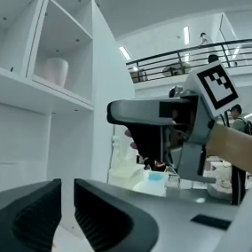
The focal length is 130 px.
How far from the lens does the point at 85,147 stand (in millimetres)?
480

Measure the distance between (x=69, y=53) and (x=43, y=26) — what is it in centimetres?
18.6

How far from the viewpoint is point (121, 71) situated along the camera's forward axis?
70.65 inches

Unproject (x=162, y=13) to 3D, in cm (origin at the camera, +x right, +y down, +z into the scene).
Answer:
(155.4, -362.9, 398.2)

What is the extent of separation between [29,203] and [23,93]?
317mm

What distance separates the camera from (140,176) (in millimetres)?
1547

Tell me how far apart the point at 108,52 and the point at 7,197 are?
5.110ft

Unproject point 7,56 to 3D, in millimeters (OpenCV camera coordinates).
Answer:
(-320, -207, 247)

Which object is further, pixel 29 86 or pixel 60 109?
pixel 60 109

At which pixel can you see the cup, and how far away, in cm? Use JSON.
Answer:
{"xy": [56, 71], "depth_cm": 34.0}

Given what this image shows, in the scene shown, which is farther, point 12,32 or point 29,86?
point 12,32

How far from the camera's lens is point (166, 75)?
15.297 feet

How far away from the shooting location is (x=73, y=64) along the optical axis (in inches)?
20.60

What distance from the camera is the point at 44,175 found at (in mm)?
523

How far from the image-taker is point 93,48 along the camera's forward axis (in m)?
0.503

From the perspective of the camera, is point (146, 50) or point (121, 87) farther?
point (146, 50)

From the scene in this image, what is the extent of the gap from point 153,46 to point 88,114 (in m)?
5.307

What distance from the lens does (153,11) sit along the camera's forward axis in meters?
3.944
